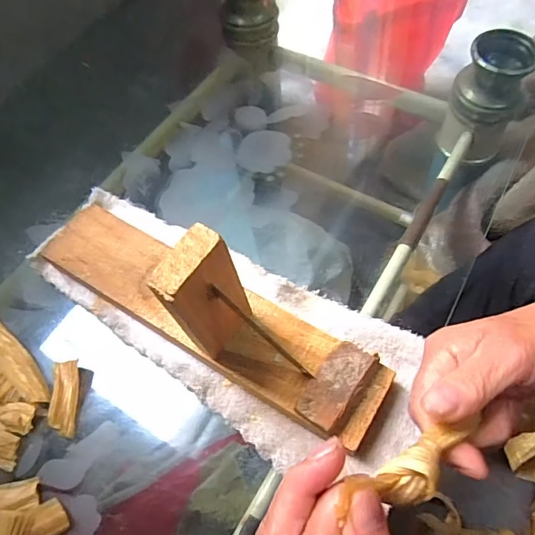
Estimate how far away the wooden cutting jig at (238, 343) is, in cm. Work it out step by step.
Endpoints: (77, 214), (379, 407)
Physical size ≈ 23.1 cm
Size in the image = sqrt((379 - 77)^2 + (407 - 214)^2) = 358 px
Focal length ≈ 460 px
Distance from the camera = focal length * physical size / size in the image = 460 * 23.1 / 358 = 29.7 cm
